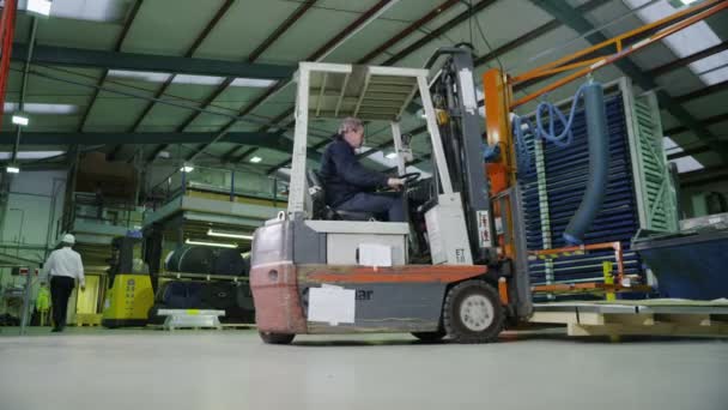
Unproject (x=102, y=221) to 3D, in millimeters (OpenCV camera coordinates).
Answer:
(-9201, 568, 17719)

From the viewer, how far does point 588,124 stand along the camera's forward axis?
495 centimetres

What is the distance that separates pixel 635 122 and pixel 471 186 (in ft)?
22.4

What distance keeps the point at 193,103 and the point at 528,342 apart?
489 inches

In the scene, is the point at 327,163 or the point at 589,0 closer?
the point at 327,163

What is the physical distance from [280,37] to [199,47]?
1704mm

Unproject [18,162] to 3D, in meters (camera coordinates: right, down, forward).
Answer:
(-14.33, -1.76, 20.91)

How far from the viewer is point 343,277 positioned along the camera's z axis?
377cm

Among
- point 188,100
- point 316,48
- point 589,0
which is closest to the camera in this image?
point 589,0

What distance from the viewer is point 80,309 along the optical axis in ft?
73.9

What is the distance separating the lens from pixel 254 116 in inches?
611

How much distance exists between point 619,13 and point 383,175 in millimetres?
7750

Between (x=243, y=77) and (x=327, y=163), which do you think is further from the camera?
(x=243, y=77)

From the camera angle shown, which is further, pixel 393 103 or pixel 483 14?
pixel 483 14

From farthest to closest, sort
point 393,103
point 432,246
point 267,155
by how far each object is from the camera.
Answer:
point 267,155
point 393,103
point 432,246

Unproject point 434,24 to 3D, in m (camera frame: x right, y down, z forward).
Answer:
(1.43, -3.68, 10.28)

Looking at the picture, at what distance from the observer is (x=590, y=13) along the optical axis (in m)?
9.45

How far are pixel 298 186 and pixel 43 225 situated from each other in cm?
2196

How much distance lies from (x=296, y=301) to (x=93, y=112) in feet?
42.8

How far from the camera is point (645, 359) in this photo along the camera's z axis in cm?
241

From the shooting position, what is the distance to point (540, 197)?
34.8ft

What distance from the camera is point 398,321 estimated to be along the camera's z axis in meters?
3.85

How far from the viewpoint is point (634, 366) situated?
6.89ft
